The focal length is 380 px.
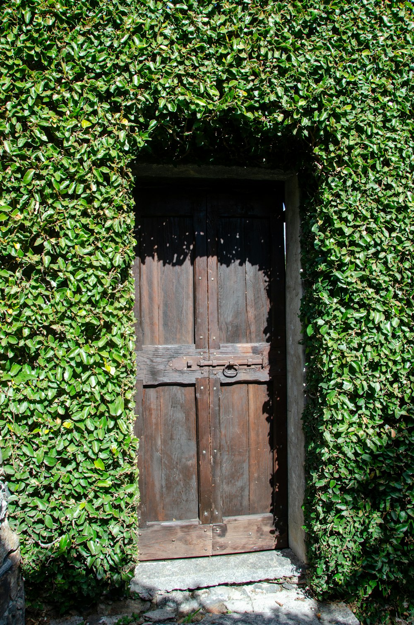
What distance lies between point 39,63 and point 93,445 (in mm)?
2037

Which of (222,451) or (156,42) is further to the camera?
(222,451)

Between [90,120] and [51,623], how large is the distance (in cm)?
269

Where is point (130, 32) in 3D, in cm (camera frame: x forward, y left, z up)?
(201, 41, 149)

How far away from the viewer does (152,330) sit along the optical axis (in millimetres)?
2625

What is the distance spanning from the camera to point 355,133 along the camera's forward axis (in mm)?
2260

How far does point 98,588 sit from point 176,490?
730 mm

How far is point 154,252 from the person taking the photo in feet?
8.65

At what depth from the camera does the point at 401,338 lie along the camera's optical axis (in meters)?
2.32

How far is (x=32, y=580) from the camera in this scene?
200cm

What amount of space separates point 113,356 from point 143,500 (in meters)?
1.17

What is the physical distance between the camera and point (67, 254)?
2008 mm

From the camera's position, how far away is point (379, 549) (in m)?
2.21

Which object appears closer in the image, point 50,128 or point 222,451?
point 50,128

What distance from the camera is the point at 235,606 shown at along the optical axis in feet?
7.38

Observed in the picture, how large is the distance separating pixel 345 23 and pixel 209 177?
1.17 metres

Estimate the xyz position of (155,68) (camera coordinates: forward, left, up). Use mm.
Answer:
(2025, 273, 1307)

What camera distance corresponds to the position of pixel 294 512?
8.58 feet

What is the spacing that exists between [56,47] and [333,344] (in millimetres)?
2209

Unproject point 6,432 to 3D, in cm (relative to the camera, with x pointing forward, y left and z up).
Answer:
(199, 105, -63)

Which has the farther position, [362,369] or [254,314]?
[254,314]
